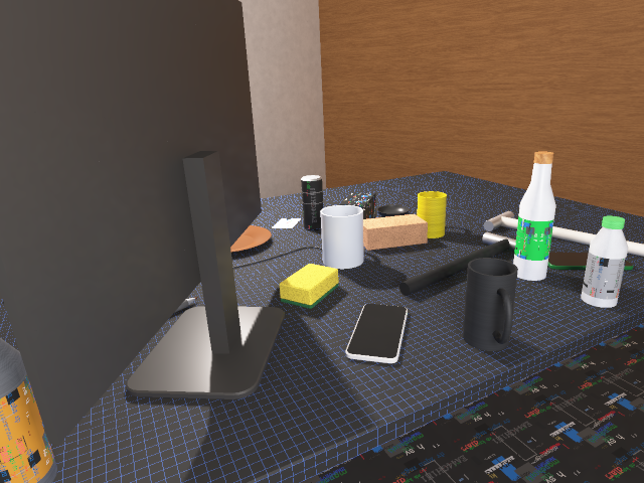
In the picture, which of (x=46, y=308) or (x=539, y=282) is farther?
(x=539, y=282)

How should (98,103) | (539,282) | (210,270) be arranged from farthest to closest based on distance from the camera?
(539,282)
(210,270)
(98,103)

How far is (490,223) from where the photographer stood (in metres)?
1.069

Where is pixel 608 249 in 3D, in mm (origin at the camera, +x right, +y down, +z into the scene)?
(447, 12, 676)

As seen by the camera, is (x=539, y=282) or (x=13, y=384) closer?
(x=13, y=384)

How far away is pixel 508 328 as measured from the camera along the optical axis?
0.556 metres

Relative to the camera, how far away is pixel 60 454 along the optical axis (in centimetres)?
48.1

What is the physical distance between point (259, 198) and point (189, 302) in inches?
9.33

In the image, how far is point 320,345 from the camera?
0.646 metres

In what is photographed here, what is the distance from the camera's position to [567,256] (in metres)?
0.891

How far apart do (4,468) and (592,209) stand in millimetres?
1339

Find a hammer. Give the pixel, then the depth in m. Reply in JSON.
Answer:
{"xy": [459, 264], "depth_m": 0.845}

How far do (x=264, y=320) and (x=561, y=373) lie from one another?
5.401ft

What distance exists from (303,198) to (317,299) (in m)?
0.415

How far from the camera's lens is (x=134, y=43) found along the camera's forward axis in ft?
1.418

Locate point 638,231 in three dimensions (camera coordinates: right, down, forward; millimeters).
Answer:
(753, -23, 1027)

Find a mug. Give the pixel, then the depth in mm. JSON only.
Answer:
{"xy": [342, 236], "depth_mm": 880}

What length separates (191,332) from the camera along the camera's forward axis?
680 mm

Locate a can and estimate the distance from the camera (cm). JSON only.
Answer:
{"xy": [312, 201], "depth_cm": 111.2}

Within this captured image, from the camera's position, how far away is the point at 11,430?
403 mm
